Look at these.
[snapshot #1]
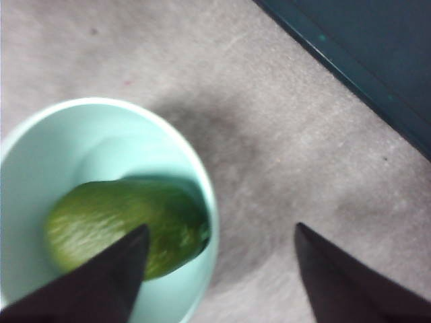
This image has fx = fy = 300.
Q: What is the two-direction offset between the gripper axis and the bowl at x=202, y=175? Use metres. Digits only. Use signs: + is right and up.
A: [-0.009, 0.019]
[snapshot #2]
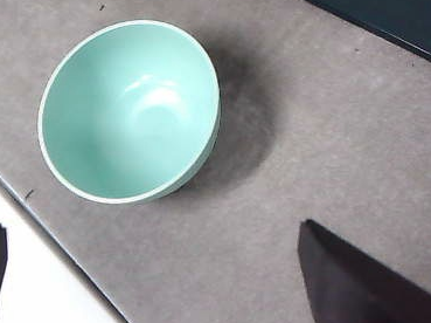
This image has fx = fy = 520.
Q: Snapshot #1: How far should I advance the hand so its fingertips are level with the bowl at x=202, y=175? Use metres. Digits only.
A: 0.016
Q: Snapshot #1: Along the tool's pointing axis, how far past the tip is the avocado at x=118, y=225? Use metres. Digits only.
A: 0.016
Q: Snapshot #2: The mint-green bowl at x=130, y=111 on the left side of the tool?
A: yes
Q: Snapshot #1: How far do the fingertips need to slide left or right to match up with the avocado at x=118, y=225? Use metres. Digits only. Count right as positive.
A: -0.048
